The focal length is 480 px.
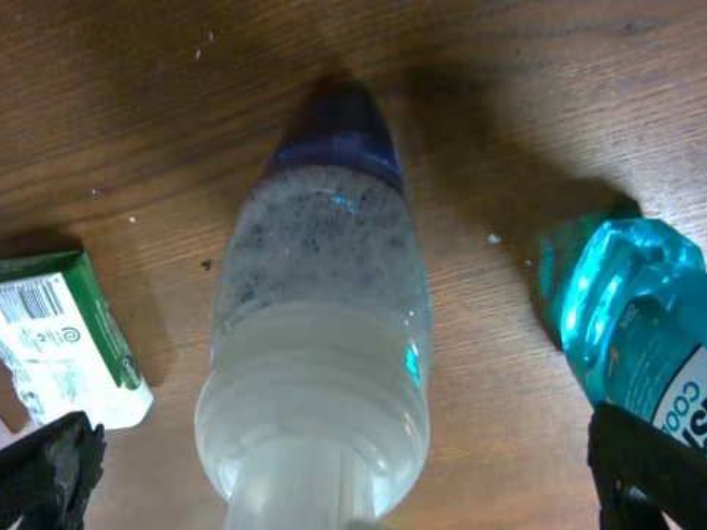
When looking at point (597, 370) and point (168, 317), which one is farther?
point (168, 317)

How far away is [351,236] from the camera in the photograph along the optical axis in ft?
0.308

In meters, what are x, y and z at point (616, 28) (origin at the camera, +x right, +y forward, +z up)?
(0.087, 0.162, 0.078)

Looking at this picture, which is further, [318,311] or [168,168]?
[168,168]

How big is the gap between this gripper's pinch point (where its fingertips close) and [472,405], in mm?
165

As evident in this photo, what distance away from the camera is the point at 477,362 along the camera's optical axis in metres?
0.230

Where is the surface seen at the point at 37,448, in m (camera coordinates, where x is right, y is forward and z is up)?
(-0.051, 0.073, -0.030)

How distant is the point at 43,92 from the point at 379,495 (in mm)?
184

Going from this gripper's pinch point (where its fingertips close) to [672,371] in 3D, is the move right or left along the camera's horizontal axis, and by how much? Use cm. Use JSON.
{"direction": "right", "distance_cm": 9.8}

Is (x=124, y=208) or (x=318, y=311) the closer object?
(x=318, y=311)

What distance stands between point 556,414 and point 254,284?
0.207 m

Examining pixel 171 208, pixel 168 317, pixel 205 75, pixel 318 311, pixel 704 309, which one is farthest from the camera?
pixel 168 317

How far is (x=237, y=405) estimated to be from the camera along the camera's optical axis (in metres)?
0.076

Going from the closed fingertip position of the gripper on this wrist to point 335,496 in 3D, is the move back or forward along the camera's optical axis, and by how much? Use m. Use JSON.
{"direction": "back", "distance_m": 0.027}

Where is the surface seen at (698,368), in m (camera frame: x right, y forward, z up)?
(0.093, 0.134, -0.028)

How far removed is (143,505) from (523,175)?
0.287m

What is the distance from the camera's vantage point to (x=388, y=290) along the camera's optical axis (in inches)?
3.63

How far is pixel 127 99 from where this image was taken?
17.3cm

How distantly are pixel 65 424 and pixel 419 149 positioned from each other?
144 mm

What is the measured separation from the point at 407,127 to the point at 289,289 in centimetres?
11.0

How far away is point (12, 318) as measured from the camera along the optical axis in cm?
18.5

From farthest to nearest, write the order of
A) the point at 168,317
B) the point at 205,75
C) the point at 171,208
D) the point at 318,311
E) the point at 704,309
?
the point at 168,317, the point at 171,208, the point at 205,75, the point at 704,309, the point at 318,311

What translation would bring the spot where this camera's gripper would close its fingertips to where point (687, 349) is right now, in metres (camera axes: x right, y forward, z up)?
(0.100, 0.045, 0.011)

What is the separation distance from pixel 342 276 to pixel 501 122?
0.117m

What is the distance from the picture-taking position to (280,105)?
174mm

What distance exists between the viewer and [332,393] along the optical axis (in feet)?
0.248

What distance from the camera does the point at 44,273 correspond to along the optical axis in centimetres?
18.2
